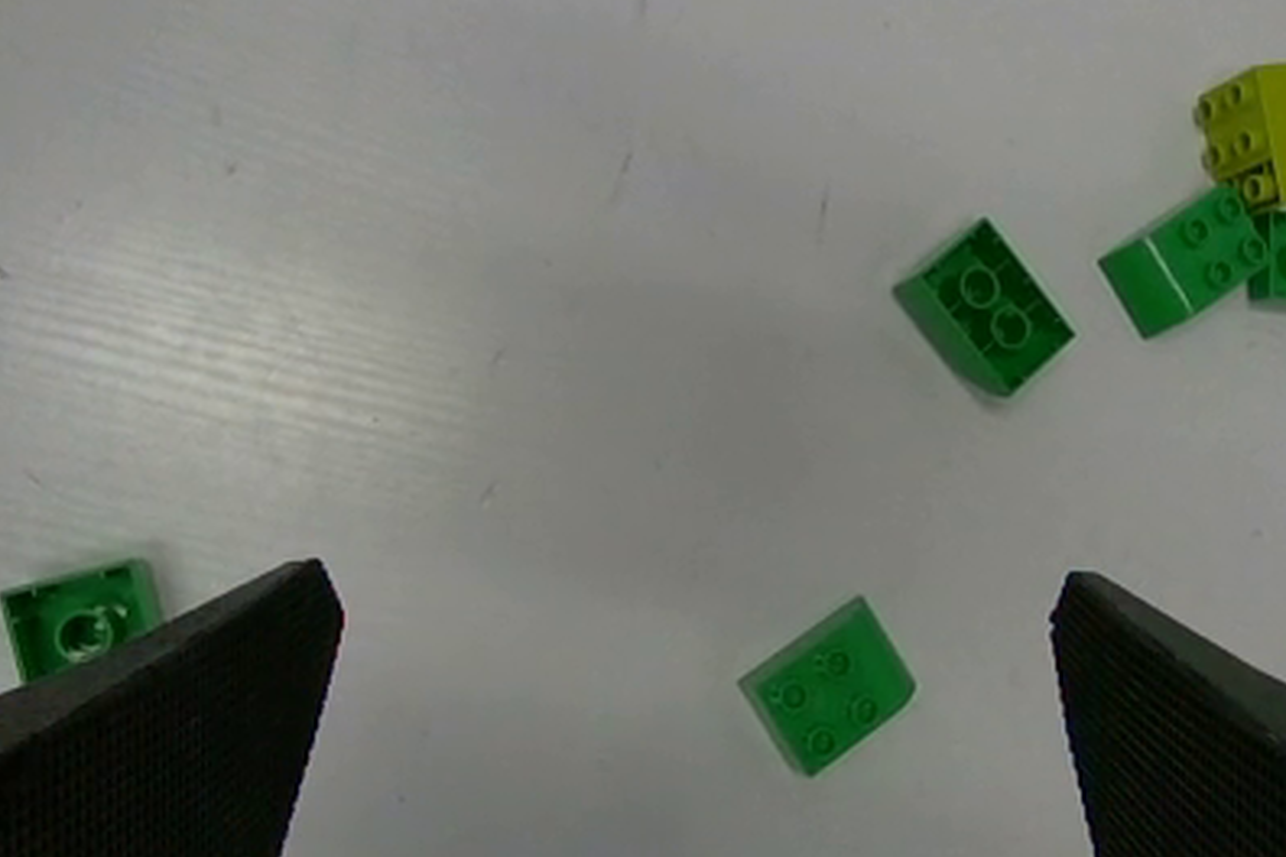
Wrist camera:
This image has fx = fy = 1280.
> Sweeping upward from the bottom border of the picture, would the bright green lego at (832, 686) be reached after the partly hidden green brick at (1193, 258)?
no
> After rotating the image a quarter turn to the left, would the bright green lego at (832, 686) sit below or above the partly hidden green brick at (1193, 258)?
below
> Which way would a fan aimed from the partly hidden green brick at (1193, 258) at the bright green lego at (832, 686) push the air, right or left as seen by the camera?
left
